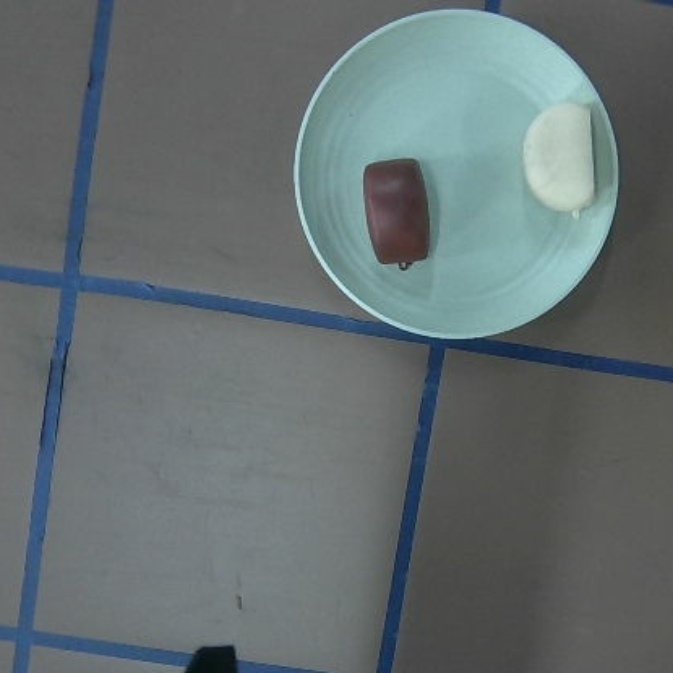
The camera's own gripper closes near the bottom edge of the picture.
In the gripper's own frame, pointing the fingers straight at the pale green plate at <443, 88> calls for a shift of 1 cm right and 22 cm up.
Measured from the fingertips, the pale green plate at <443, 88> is 41 cm away.
